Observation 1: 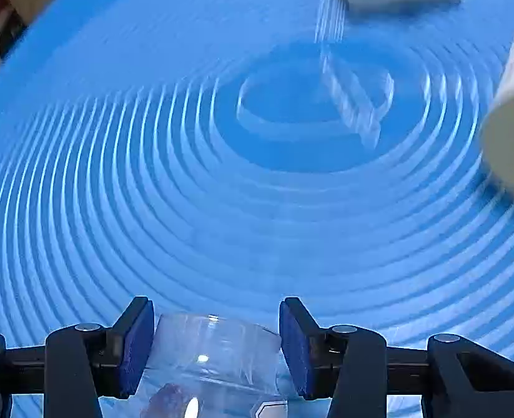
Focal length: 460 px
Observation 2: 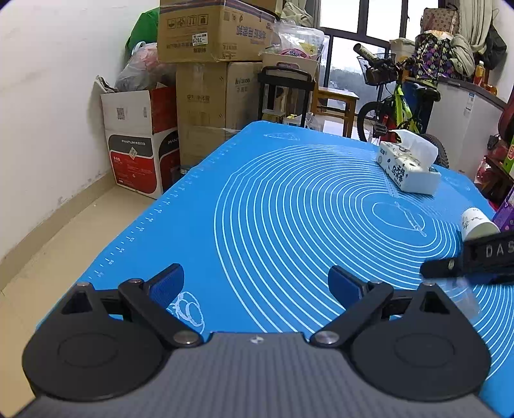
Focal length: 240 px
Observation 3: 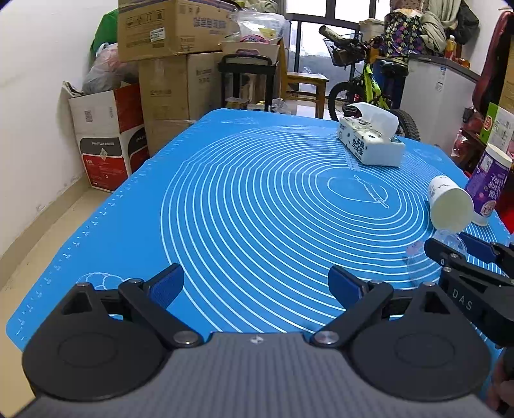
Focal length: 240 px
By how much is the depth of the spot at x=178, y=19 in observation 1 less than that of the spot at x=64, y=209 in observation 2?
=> 48.8 centimetres
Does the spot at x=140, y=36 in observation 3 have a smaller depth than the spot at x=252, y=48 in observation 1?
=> no
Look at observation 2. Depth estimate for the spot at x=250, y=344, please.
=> 5.7 centimetres
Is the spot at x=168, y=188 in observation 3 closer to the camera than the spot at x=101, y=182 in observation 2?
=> yes
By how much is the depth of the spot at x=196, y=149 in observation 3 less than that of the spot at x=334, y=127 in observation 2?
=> 185.1 centimetres
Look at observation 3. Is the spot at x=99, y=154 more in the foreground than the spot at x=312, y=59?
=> yes
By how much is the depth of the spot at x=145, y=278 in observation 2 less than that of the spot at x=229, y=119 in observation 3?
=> 35.2 centimetres
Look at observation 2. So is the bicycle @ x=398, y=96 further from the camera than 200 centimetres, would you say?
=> no
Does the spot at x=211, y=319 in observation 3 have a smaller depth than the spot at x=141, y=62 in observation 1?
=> yes
